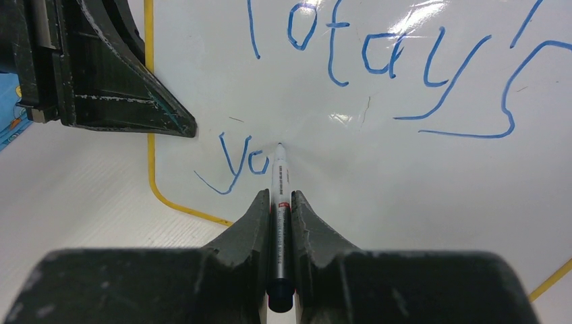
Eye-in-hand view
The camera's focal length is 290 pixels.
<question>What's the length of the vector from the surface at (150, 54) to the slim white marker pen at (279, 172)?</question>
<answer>0.124 m</answer>
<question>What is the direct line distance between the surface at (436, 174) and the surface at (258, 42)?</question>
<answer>0.142 m</answer>
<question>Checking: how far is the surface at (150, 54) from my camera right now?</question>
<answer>0.201 m</answer>
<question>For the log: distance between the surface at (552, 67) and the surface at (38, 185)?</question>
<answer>0.415 m</answer>
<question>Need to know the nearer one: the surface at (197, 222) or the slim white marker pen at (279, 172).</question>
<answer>The slim white marker pen at (279, 172)</answer>
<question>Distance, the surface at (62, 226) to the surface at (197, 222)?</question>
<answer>0.128 m</answer>
